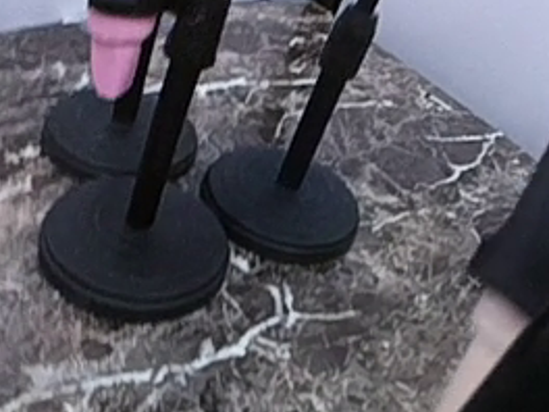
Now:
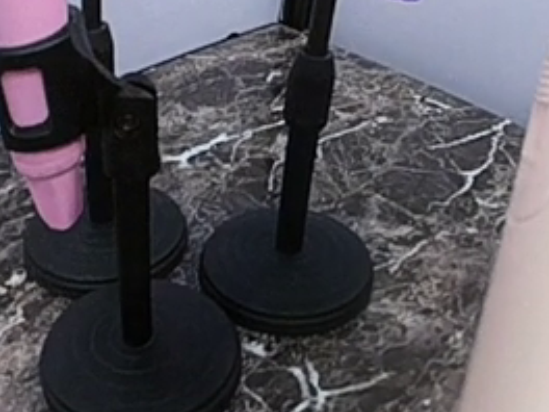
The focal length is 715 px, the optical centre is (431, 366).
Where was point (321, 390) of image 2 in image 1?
[293, 311]
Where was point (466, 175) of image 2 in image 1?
[455, 169]
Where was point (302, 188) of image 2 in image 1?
[315, 133]
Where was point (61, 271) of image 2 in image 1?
[77, 152]
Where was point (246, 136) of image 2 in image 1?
[263, 85]
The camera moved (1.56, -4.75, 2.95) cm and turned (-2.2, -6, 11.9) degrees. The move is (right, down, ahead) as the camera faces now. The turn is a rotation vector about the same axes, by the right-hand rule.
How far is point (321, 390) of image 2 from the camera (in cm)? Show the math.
In image 1: (293, 311)
Lens distortion: small
Corrected for the turn = (293, 311) rotated by (2.2, 6, -11.9) degrees = (358, 306)
Disparity in y = 306 - 390 = -84 px
Pixels from centre = 306 - 366 = -60 px
Depth = (focal length * move down - pixels from centre * move ahead) / disparity = (715 * (-4.75) - (-60) * 2.95) / (-84) = (-3396.25 - (-177)) / (-84) = -3219.25 / (-84) = 38.3 cm
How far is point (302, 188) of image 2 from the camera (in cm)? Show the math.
In image 1: (315, 133)
Lens distortion: too large to triangulate
Depth: about 39.0 cm
